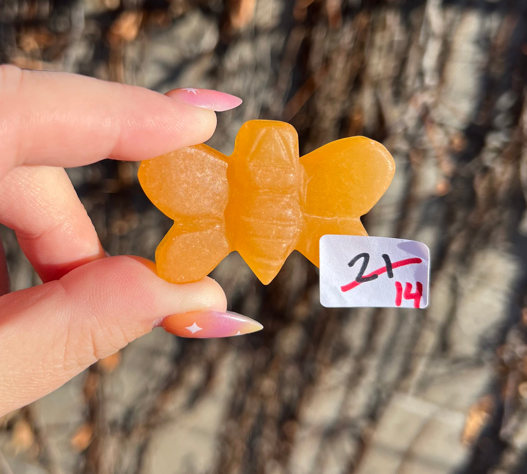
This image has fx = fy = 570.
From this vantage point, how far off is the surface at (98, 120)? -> about 0.111m
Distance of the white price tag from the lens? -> about 0.116m
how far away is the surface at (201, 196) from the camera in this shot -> about 0.115m
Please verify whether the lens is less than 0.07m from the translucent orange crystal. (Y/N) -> N
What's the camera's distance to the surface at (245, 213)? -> about 0.114m
